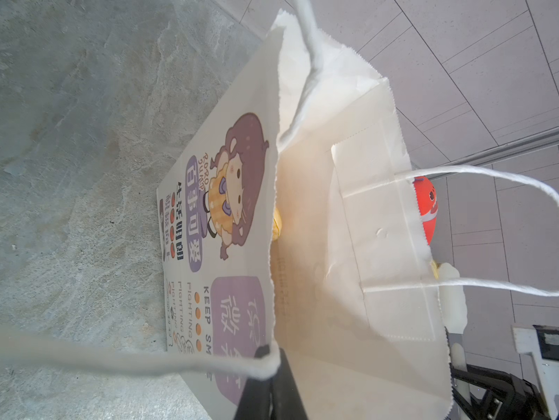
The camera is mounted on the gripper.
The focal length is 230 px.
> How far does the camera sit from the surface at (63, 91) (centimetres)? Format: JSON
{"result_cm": 27.8}
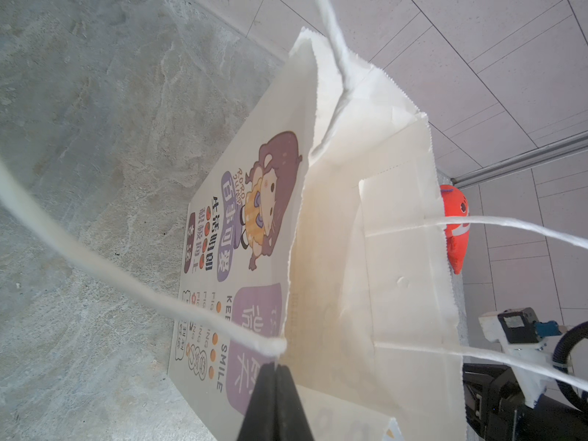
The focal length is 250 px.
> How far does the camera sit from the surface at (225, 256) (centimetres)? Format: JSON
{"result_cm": 18.1}
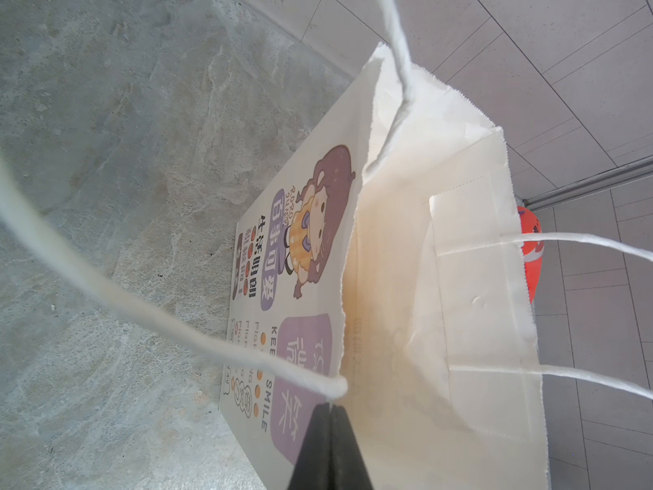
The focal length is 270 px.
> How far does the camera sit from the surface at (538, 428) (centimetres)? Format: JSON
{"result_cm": 17.7}
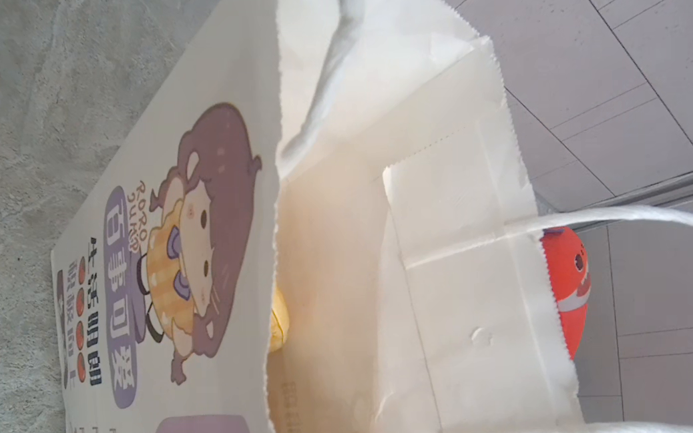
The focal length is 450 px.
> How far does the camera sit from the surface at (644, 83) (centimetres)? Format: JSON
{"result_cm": 73.0}
